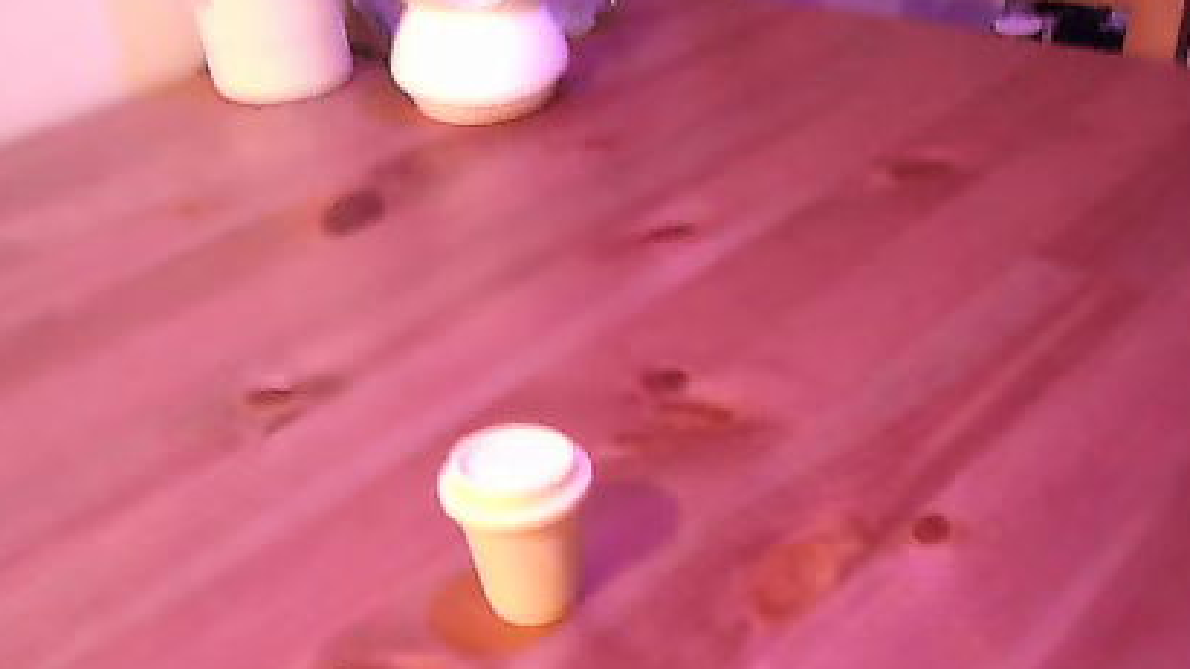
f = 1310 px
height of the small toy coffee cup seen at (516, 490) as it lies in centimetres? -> 4.3 centimeters
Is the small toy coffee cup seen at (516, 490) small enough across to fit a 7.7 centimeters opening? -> Yes
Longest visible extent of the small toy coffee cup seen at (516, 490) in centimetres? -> 4.7 centimeters
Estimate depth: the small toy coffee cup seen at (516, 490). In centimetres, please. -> 29.8 centimeters
